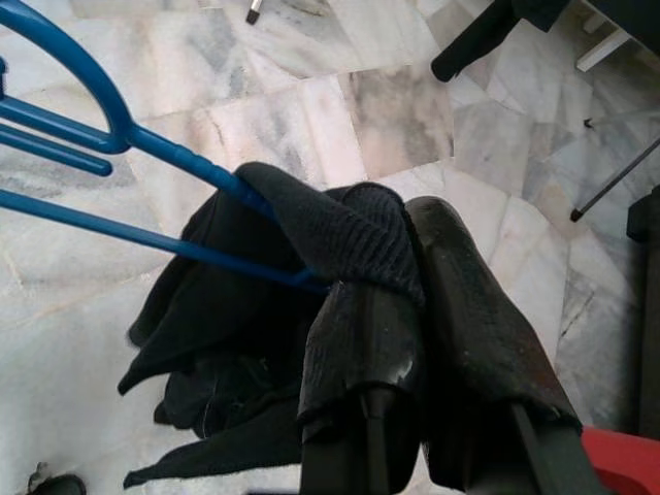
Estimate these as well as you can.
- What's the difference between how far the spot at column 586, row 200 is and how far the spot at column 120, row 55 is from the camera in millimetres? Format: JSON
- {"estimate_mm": 366}
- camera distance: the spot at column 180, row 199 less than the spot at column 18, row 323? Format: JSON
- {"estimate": false}
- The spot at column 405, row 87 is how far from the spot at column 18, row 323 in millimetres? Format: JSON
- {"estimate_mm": 1029}
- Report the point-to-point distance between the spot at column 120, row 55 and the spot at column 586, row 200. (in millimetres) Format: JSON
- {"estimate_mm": 1312}
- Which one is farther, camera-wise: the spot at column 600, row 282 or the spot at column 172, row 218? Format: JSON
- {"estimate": "spot at column 600, row 282"}
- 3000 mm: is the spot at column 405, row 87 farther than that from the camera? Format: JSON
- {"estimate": false}
